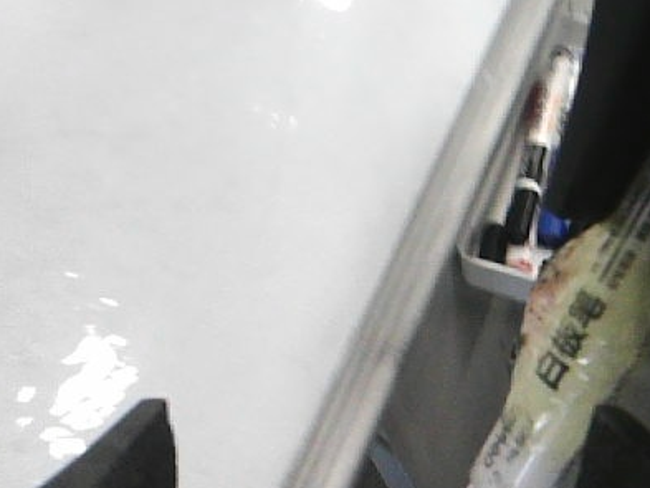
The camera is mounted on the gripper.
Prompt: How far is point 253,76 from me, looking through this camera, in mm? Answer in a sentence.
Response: Looking through the camera, point 253,76 is about 247mm away.

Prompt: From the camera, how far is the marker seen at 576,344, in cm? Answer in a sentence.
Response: In camera coordinates, the marker seen at 576,344 has a depth of 13.3cm.

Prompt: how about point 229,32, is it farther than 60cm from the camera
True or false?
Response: False

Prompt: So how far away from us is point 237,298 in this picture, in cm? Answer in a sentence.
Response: Point 237,298 has a depth from the camera of 22.9cm.

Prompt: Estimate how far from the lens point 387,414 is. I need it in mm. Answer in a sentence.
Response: In this image, the depth of point 387,414 is roughly 256mm.

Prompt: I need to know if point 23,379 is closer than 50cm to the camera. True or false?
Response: True

